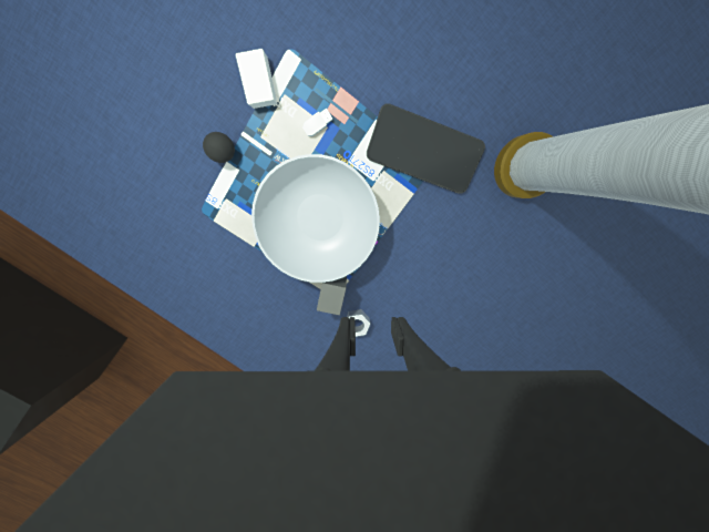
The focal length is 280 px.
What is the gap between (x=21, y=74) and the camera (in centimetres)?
37.1

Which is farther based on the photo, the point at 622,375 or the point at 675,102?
the point at 622,375

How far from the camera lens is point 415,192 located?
42.1 cm

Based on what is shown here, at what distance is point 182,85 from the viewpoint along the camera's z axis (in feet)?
1.237

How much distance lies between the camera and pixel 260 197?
0.374 metres

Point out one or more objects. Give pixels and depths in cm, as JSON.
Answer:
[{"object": "plug", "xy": [317, 123], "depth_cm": 38.2}, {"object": "block", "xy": [332, 296], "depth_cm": 40.7}, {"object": "ball", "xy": [218, 146], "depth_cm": 36.3}, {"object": "bowl", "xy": [315, 217], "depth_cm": 42.6}, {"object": "nut", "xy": [361, 316], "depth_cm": 45.9}, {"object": "phone", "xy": [424, 149], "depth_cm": 39.5}]

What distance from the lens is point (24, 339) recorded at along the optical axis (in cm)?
113.1

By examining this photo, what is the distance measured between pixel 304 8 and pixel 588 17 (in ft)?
1.214

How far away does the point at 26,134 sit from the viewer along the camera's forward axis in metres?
0.393

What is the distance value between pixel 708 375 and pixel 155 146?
41.03 inches

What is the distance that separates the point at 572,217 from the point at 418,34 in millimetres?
353

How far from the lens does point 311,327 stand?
487mm

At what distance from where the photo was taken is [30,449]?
1650 mm

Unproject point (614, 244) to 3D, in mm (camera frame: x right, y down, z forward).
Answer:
(423, -35, 448)

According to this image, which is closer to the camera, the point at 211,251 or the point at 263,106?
the point at 263,106

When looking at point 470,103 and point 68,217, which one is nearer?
point 470,103

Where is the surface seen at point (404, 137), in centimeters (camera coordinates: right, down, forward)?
(7.1, -18.1, 39.0)

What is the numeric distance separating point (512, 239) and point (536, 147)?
0.149 meters
